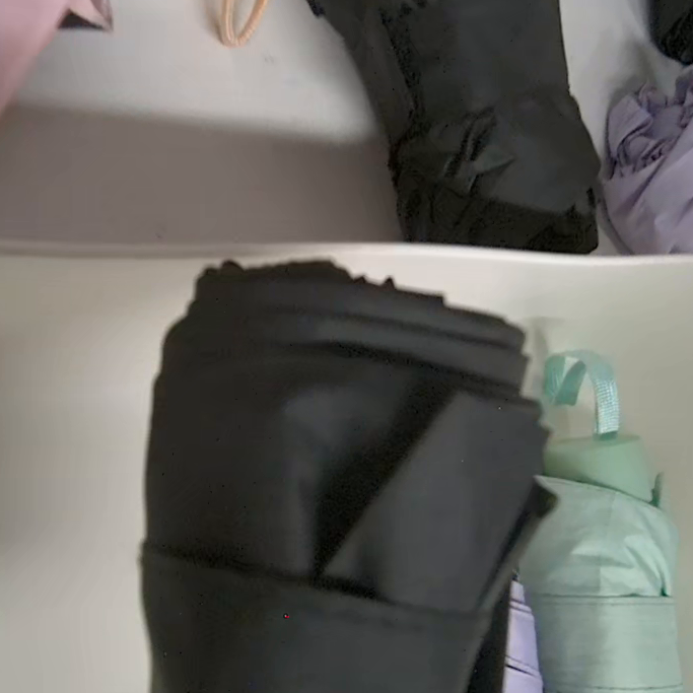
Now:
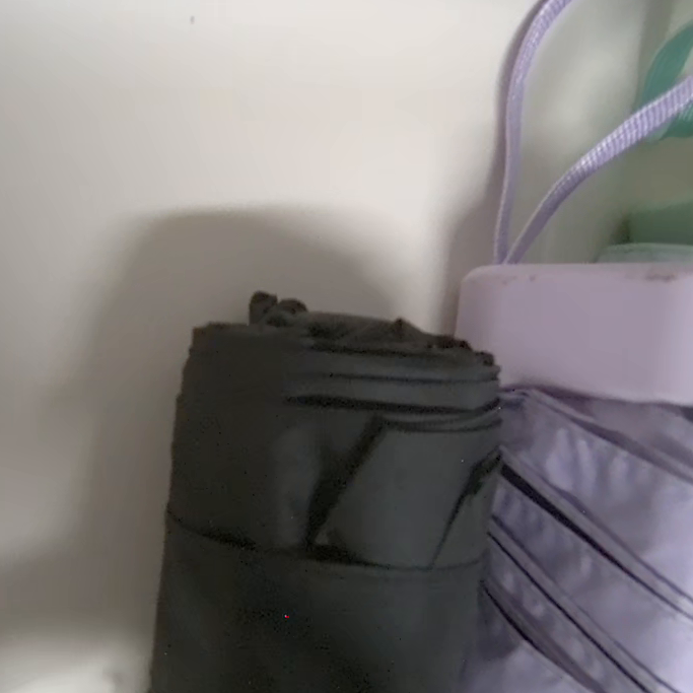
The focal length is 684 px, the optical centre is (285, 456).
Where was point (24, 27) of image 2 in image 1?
[137, 396]
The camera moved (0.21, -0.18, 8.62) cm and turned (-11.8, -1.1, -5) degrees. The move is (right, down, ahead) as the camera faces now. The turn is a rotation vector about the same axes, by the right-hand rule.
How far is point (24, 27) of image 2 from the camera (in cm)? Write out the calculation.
Same point in image 1: (137, 396)
Lens distortion: small, but non-square pixels can throw off triangulation
Depth ≈ 9.3 cm
